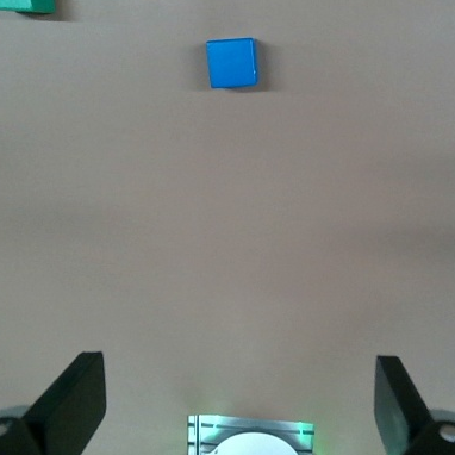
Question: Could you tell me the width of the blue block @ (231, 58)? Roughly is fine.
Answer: ~5 cm

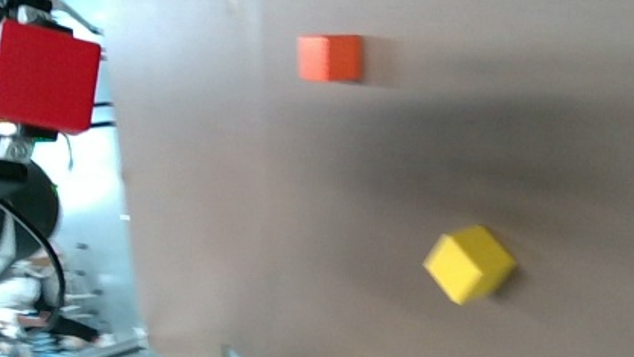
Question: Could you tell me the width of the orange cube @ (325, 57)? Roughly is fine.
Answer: ~5 cm

